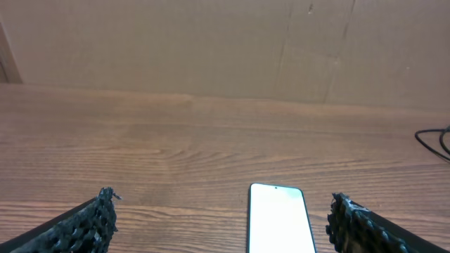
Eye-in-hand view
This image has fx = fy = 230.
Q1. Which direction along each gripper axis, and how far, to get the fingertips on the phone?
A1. 65 millimetres to the right, 158 millimetres down and 116 millimetres forward

